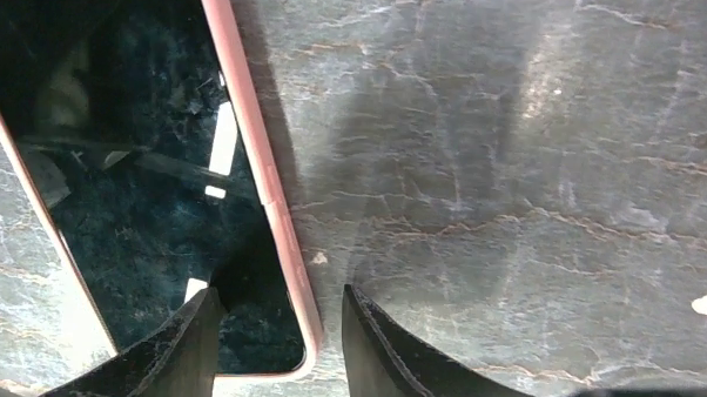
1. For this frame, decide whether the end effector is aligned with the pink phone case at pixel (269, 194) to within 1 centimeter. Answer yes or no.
No.
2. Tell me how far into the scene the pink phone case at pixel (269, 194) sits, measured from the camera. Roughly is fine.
~14 centimeters.
